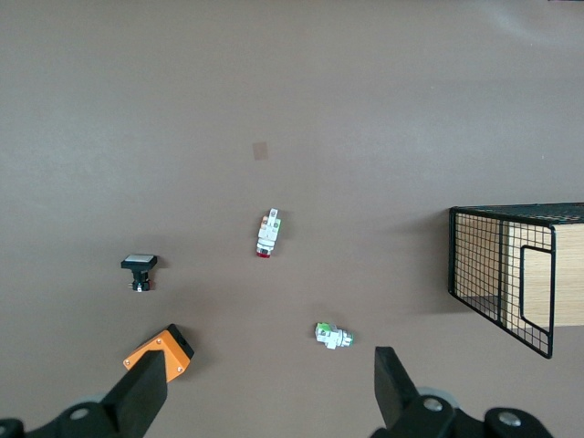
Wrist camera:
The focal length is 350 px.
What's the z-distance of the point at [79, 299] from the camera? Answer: It's about 631 millimetres away.
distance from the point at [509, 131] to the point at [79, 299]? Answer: About 814 millimetres.
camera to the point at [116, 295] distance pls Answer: I'd say 631 millimetres.
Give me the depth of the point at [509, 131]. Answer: The depth is 607 millimetres.
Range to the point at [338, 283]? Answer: That's 633 millimetres.
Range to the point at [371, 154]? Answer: Around 608 millimetres.
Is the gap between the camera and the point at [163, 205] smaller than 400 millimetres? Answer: nope
